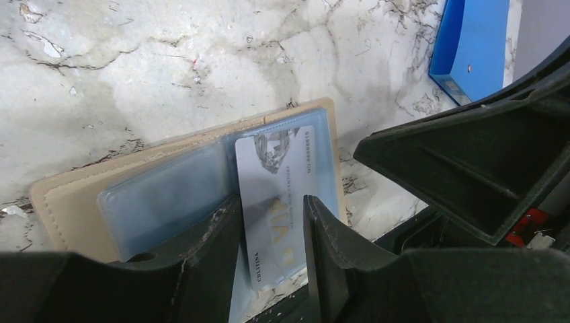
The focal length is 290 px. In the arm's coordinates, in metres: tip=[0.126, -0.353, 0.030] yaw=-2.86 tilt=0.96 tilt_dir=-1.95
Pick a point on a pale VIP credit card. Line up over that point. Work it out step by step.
Pale VIP credit card: pixel (273, 154)
Where the gripper would land: (264, 198)
Offset right in the picture ~ 0.006 m
Offset up in the picture ~ 0.023 m
Picture right, in the arm's axes = (cos(yaw), sin(yaw)) = (cos(-2.86), sin(-2.86)) = (-0.961, -0.278)
Picture up, in the arm's axes = (-sin(yaw), cos(yaw)) = (0.278, -0.961)
Move = offset right * picture right + offset up * picture up = 0.006 * (-0.961, -0.278) + 0.023 * (0.278, -0.961) = (0.001, -0.024) m
Goal = tip + move = (0.126, -0.353) + (0.001, -0.024) = (0.127, -0.377) m
Length of the move = sqrt(0.001**2 + (-0.024)**2) = 0.024 m
Lined up before the move (within 0.02 m)? 0.024 >= 0.02, so no
